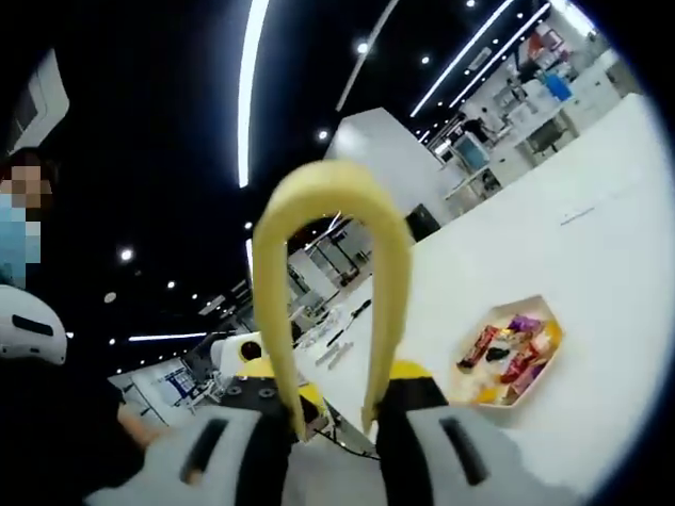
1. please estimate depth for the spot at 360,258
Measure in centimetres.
617 centimetres.
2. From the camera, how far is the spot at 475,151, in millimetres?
1895 millimetres.
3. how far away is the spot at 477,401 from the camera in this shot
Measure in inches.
8 inches.
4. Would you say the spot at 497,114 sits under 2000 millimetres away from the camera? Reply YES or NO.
NO.
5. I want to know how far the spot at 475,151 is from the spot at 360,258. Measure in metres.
4.53 metres.
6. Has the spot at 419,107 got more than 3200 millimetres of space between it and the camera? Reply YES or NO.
YES.
